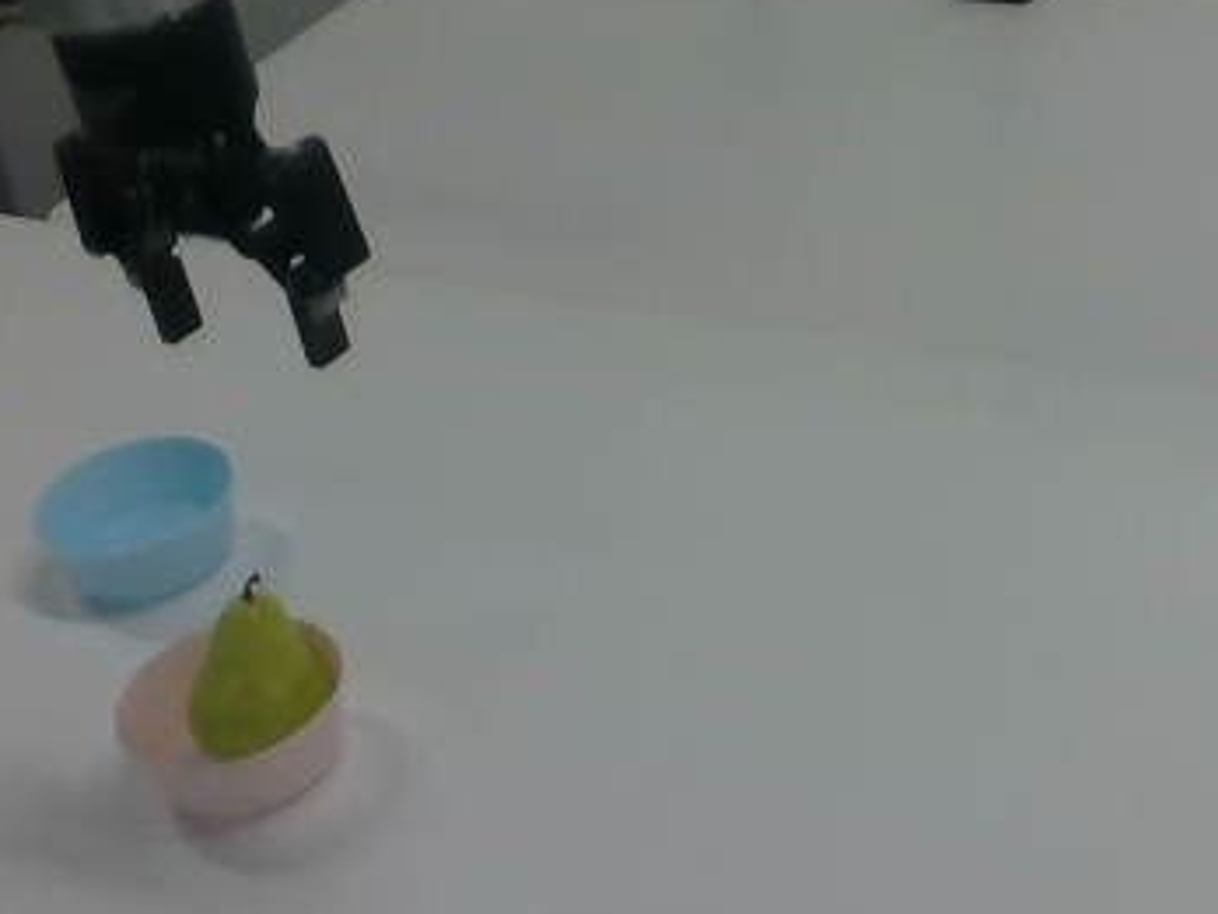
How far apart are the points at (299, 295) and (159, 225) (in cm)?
8.8
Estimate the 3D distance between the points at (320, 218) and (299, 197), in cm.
1.4
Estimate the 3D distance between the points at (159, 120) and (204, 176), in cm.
3.9
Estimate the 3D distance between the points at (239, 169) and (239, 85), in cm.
3.5
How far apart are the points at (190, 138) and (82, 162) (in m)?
0.09
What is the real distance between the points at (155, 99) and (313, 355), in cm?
13.1
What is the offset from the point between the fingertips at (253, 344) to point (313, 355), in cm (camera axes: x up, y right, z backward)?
-0.6, 3.4, 3.7
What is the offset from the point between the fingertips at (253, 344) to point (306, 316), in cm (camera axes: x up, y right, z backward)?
1.0, 3.2, 4.5
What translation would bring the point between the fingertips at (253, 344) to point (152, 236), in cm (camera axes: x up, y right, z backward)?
4.7, -4.1, 2.2
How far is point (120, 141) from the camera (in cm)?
87.9
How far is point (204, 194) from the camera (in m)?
0.90
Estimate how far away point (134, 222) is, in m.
0.94
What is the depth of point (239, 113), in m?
0.89
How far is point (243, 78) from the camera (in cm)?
89.2
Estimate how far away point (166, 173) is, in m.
0.92
